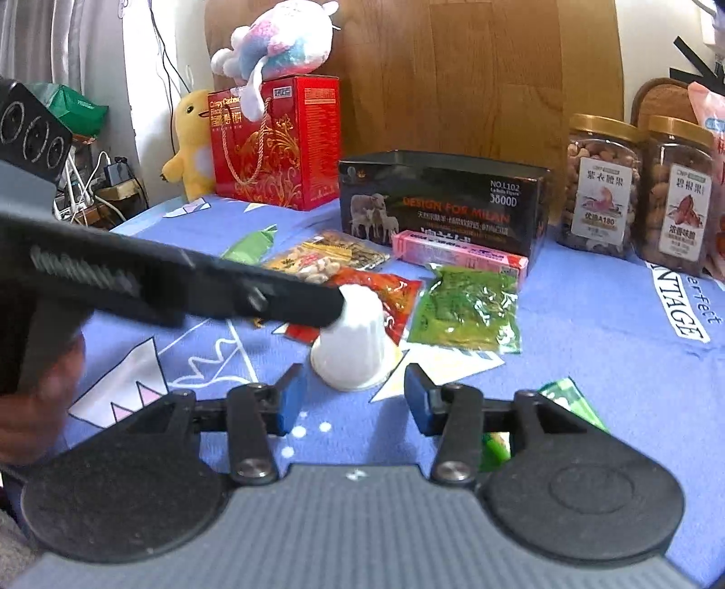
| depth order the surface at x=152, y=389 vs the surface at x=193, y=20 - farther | surface at x=193, y=20 |
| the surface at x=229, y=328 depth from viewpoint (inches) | 9 |
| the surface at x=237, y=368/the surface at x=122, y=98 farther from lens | surface at x=122, y=98 |
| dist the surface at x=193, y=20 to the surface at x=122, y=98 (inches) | 10 |
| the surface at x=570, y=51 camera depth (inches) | 11 |
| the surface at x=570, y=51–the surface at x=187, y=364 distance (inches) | 20 |
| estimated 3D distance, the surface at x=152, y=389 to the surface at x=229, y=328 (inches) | 3 |
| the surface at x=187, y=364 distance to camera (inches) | 8 |
